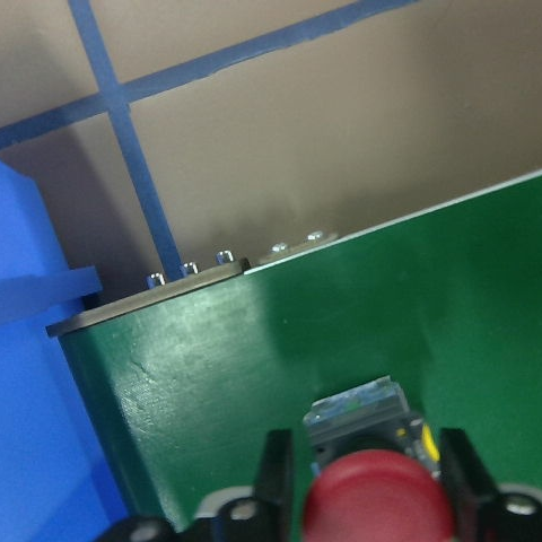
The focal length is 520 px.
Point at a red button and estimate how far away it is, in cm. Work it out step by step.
Pixel: (374, 496)
Opposite edges: (308, 495), (445, 495)
Size in the image = 445 − 308 = 137 px
True size ≈ 3.4 cm
Depth = focal length × true size ÷ size in the image = 520 × 3.4 ÷ 137 = 12.9 cm
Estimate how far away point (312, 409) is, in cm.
19.6
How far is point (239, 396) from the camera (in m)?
0.203
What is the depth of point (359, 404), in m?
0.175
